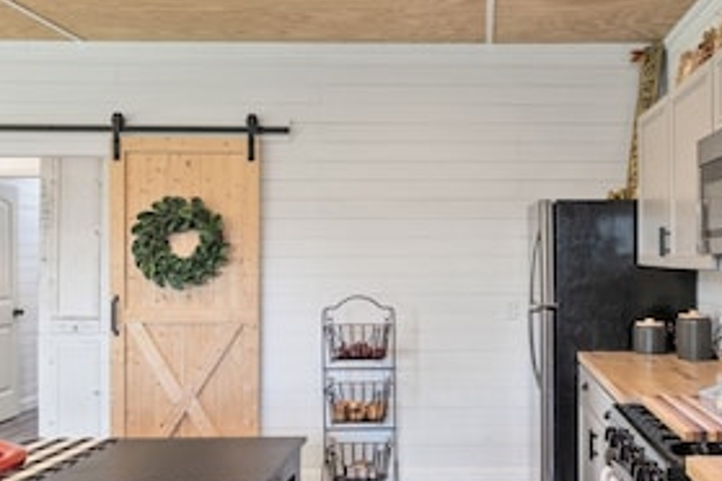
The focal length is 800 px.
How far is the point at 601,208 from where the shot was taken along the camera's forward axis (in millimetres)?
3996

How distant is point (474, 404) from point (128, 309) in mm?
2169

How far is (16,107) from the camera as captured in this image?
17.3ft

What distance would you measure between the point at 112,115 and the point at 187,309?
126 centimetres

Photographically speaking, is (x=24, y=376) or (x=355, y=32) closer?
(x=355, y=32)

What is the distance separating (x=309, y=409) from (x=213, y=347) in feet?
2.25

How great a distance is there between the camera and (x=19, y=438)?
6.80 m

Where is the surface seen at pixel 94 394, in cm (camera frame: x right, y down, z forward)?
(-181, 108, 595)

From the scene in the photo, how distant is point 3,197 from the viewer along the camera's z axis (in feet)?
25.4

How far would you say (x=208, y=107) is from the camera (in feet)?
16.8

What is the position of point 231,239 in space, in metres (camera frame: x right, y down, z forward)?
(-0.74, 0.00, 5.01)

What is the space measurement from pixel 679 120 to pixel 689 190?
35 centimetres

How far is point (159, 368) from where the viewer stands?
504 cm

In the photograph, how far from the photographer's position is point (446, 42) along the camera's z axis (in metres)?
4.81

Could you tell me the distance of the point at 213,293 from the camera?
5027mm

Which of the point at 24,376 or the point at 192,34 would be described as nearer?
the point at 192,34

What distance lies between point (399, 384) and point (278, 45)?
2.18 meters

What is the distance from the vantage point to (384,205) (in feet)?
16.2

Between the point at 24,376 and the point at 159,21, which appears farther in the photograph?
the point at 24,376

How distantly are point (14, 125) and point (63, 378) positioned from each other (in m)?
1.85

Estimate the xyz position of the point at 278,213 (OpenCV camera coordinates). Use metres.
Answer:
(-0.47, -0.16, 5.04)
